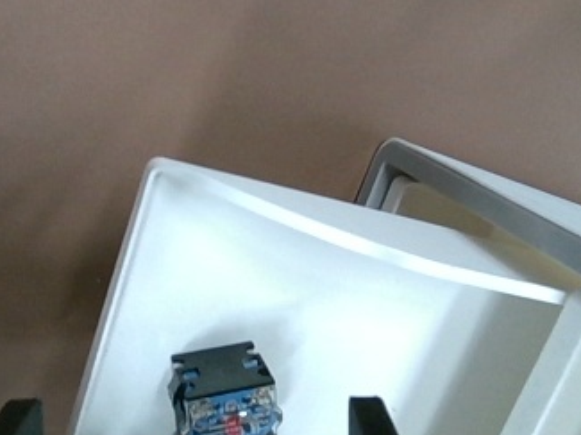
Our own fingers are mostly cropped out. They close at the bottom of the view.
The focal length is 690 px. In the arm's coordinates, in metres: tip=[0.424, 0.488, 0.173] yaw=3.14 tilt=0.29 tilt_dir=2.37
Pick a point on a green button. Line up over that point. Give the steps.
Green button: pixel (226, 426)
Where the gripper would land: (157, 278)
Error right in the image ≈ 0.018 m
Error up in the image ≈ -0.047 m
Image right, in the arm's axes = (cos(yaw), sin(yaw)) = (cos(3.14), sin(3.14)) = (-1.000, 0.002)
Image up, in the arm's axes = (-sin(yaw), cos(yaw)) = (-0.002, -1.000)
Move = error right · image right + error up · image up = 0.018 · (-1.000, 0.002) + (-0.047) · (-0.002, -1.000) = (-0.018, 0.047) m
Target = tip + move = (0.424, 0.488) + (-0.018, 0.047) = (0.406, 0.535) m
Length of the move = √((-0.018)² + 0.047²) = 0.050 m
Lined up to begin with (within 0.02 m)? 0.050 ≥ 0.02, so no
